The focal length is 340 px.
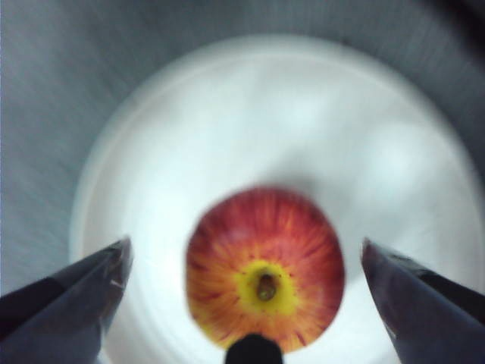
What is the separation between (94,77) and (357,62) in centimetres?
15.1

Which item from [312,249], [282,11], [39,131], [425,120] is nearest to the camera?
[312,249]

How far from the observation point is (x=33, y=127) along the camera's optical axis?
20.9 cm

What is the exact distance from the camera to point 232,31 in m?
0.19

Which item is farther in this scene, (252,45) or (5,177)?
(5,177)

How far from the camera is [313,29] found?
186 millimetres

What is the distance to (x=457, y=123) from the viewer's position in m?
0.18

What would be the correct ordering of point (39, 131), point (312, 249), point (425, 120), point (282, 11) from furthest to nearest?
point (39, 131)
point (282, 11)
point (425, 120)
point (312, 249)

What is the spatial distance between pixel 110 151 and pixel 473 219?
191mm

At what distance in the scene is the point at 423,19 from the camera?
0.18 m

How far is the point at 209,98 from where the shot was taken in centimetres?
19.1

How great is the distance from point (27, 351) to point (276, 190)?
86 millimetres

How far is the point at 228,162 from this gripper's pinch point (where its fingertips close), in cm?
6.7

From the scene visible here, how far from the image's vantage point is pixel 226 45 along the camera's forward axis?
192 millimetres

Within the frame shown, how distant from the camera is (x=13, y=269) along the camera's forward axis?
0.692 ft

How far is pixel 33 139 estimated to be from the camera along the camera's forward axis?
20.9 centimetres

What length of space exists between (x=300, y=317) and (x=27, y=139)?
0.19 m

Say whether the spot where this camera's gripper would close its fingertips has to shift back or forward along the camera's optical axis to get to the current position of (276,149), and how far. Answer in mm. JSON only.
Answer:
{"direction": "forward", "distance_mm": 53}

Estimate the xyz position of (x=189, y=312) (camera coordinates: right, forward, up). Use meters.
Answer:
(-0.022, 0.128, -0.049)

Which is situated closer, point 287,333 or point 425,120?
point 287,333

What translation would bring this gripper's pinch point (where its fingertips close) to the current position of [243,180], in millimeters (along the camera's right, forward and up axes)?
(-3, 54, 26)

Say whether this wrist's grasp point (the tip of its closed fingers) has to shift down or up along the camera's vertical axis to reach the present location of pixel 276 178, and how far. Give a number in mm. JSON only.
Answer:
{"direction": "up", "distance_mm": 27}

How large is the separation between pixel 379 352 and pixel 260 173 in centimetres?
11.0

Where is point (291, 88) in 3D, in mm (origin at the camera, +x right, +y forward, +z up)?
(22, 175, 47)

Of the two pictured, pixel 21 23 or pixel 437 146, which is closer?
pixel 437 146

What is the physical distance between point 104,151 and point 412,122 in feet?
0.55

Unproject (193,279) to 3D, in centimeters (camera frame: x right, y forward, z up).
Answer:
(-2.0, 12.5, -3.6)
